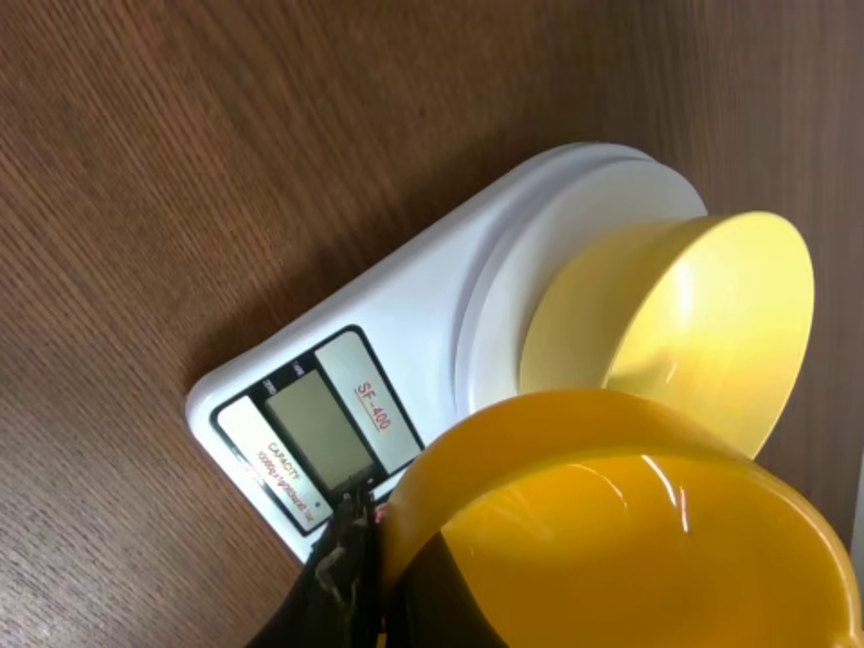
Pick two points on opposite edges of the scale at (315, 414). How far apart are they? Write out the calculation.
Actual size ~ 19.2 cm
Opposite edges: (234, 484), (648, 157)
Size in pixels = sqrt((648 - 234)**2 + (484 - 157)**2) = 528 px
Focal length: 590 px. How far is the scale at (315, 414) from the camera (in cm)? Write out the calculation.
Distance = focal length * actual size / size in pixels = 590 * 19.2 / 528 = 21.5 cm
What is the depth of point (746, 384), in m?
0.237
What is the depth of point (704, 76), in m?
0.279
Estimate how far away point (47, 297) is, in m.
0.161
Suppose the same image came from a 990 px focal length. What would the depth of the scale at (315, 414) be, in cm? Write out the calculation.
Distance = focal length * actual size / size in pixels = 990 * 19.2 / 528 = 36.0 cm
